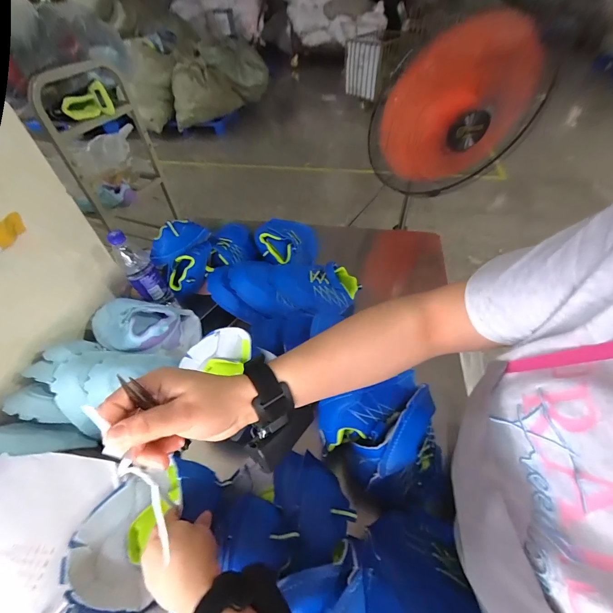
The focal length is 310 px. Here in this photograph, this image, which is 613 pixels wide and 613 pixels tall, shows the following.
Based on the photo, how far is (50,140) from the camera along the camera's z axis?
857mm

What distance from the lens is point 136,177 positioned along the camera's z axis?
1227 mm

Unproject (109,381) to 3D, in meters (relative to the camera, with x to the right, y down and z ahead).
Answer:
(-0.334, 0.127, 0.523)

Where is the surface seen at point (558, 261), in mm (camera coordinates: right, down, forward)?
(185, -33, 226)

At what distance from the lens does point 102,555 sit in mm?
387

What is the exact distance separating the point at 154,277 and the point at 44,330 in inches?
8.56

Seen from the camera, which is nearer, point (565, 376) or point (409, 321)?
point (565, 376)

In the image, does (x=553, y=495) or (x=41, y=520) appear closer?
(x=553, y=495)

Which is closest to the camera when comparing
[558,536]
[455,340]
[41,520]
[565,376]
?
[558,536]

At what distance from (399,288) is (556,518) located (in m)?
0.991

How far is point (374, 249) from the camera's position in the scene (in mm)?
1005

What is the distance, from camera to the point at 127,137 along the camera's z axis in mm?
1222

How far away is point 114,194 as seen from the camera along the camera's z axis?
1.017 m

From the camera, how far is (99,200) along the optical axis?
100.1cm

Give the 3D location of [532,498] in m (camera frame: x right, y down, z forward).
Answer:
(0.145, 0.123, 0.198)

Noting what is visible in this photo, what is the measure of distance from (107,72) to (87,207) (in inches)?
16.36

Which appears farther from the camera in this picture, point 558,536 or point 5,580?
point 5,580

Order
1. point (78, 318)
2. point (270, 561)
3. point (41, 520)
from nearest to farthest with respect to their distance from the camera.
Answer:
1. point (270, 561)
2. point (41, 520)
3. point (78, 318)

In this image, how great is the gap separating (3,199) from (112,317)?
260 mm

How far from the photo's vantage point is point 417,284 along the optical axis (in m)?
1.121

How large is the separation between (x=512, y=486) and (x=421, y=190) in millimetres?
1032

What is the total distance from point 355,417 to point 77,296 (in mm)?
609

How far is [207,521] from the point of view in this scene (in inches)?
14.07
